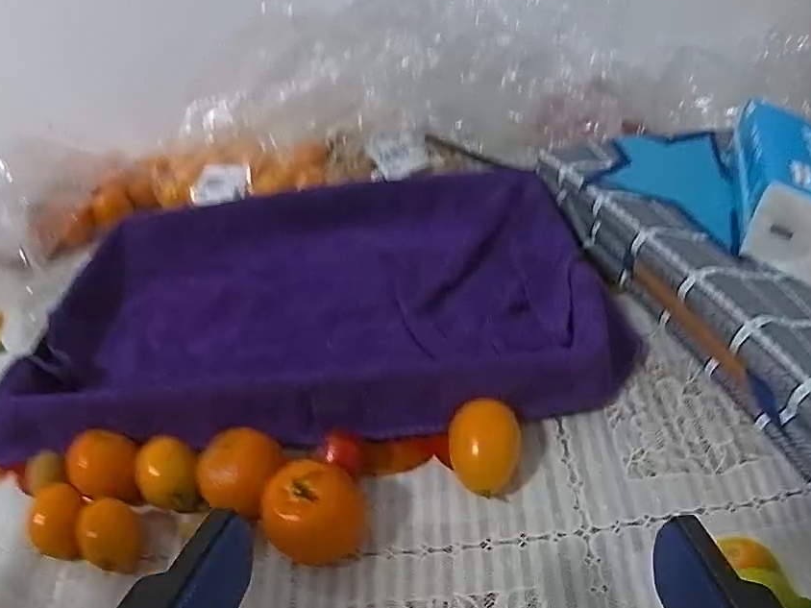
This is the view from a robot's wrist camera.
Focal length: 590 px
What depth does the camera see the oval orange fruit at?
Answer: approx. 24.5 centimeters
The oval orange fruit width?
Answer: approx. 3.1 centimeters
i need the depth for the purple towel
Answer: approx. 35.4 centimeters
I'd like the distance from the camera to the blue tissue pack.
Answer: approx. 28.6 centimeters
